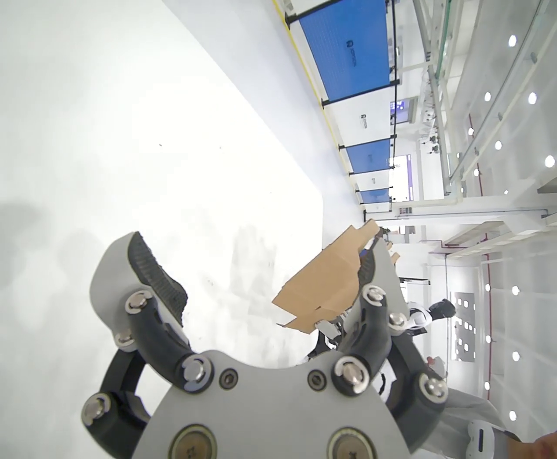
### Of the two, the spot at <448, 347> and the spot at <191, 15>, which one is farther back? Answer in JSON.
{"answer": "spot at <448, 347>"}

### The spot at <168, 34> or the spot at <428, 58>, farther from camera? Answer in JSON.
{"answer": "spot at <428, 58>"}

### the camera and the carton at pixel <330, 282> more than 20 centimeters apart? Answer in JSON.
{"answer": true}

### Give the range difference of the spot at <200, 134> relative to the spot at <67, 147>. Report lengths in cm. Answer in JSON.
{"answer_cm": 13.4}

